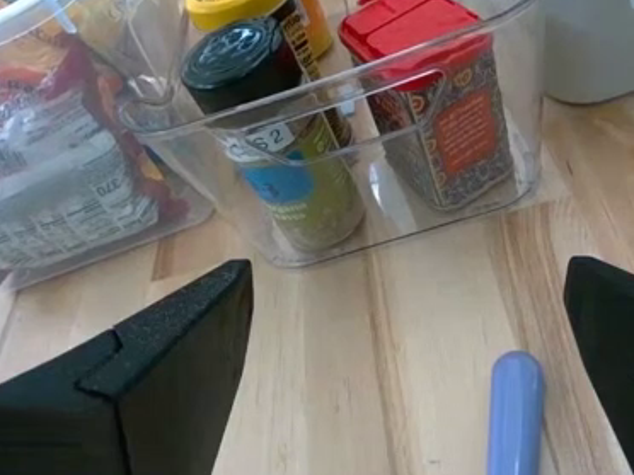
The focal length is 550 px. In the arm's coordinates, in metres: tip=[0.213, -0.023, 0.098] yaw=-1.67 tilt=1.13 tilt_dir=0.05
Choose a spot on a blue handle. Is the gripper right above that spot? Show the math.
Blue handle: pixel (515, 416)
Going straight down, the gripper lands at: (491, 460)
Gap right in the image ≈ 0.011 m
Gap up in the image ≈ 0.013 m
Image right, in the arm's axes = (cos(yaw), sin(yaw)) = (cos(-1.67), sin(-1.67)) = (-0.099, -0.995)
Image up, in the arm's axes = (-sin(yaw), cos(yaw)) = (0.995, -0.099)
Move = gap right × image right + gap up × image up = 0.011 × (-0.099, -0.995) + 0.013 × (0.995, -0.099) = (0.012, -0.012) m
Goal = tip + move = (0.213, -0.023) + (0.012, -0.012) = (0.225, -0.035) m
Length of the move = √(0.012² + (-0.012)²) = 0.017 m
Lined up (within 0.02 m)? 0.017 < 0.02, so yes
